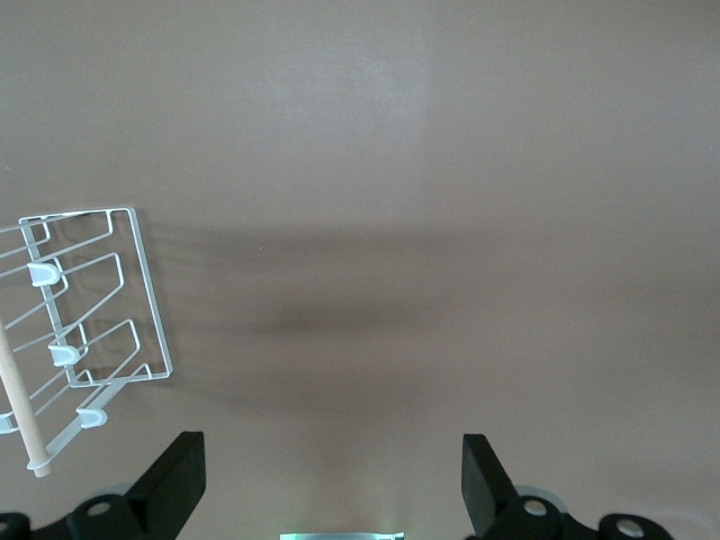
What depth would a depth sensor at the camera report for pixel 72,218 in millimetres? Reply in plain English.
=> I'd say 529 mm.
Could you estimate how far pixel 276,464 is from the camera in millimetres? Reply in plain English.
=> It's about 639 mm away.
is pixel 353,486 nearer to camera compared to pixel 478,134
=> No.
